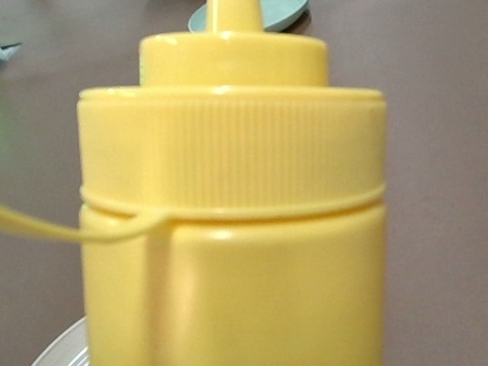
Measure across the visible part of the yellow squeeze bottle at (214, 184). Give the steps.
True size ~ 5.1 cm
Opposite edges: (83, 184), (382, 184)
Size in pixels = 382 - 83 = 299 px
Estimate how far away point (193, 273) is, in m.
0.074
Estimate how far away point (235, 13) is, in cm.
9.2
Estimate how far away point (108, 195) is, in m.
0.079
